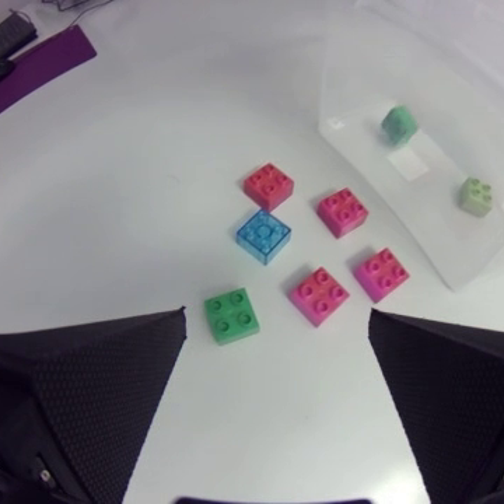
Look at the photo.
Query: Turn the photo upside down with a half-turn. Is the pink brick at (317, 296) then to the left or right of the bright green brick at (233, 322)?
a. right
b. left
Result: b
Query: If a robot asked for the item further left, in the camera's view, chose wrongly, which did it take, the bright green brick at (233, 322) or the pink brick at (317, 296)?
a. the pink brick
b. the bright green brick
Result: a
